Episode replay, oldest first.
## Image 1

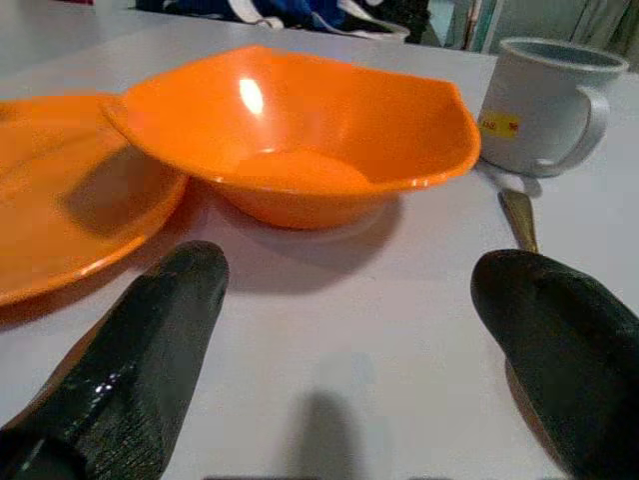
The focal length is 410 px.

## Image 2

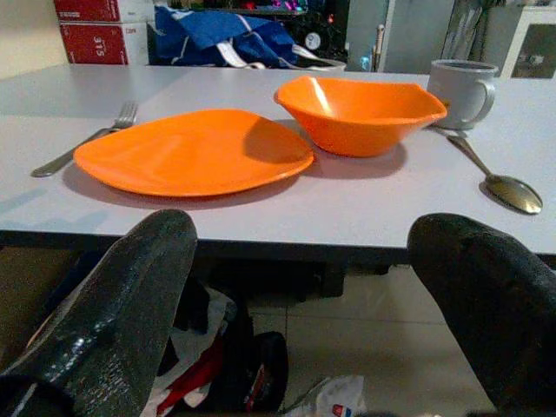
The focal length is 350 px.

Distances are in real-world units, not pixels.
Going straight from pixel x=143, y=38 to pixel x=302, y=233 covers 90 centimeters.
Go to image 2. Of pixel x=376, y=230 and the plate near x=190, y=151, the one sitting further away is the plate near x=190, y=151.
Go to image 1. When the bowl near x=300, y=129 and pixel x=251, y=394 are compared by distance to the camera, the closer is pixel x=251, y=394.
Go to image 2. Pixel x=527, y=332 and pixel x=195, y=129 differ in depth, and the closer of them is pixel x=527, y=332.
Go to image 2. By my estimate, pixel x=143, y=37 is 93 centimeters from the camera.
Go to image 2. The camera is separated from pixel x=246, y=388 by 74 centimeters.
